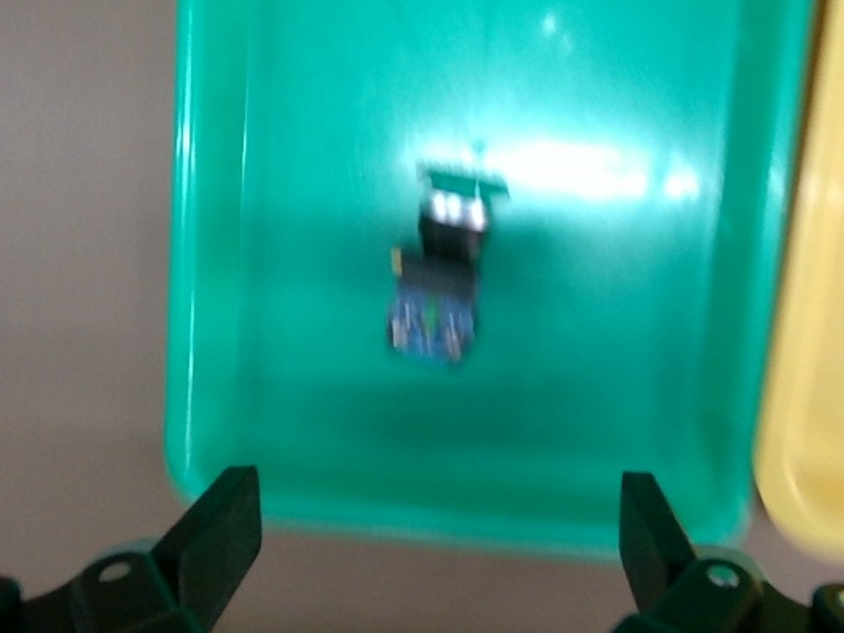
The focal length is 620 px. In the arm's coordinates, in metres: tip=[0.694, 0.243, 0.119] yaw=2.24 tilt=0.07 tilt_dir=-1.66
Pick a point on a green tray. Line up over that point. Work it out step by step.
Green tray: pixel (586, 37)
Spot straight below the gripper: (474, 378)
Error right in the picture ≈ 0.050 m
Error up in the picture ≈ 0.149 m
Picture right, in the arm's axes = (cos(yaw), sin(yaw)) = (cos(2.24), sin(2.24)) = (-0.620, 0.784)
Picture up, in the arm's axes = (-sin(yaw), cos(yaw)) = (-0.784, -0.620)
Move = error right * picture right + error up * picture up = 0.050 * (-0.620, 0.784) + 0.149 * (-0.784, -0.620) = (-0.148, -0.053) m
Goal = tip + move = (0.694, 0.243) + (-0.148, -0.053) = (0.546, 0.190) m
Length of the move = sqrt((-0.148)^2 + (-0.053)^2) = 0.157 m
Lined up to begin with (within 0.02 m)? 0.157 >= 0.02, so no
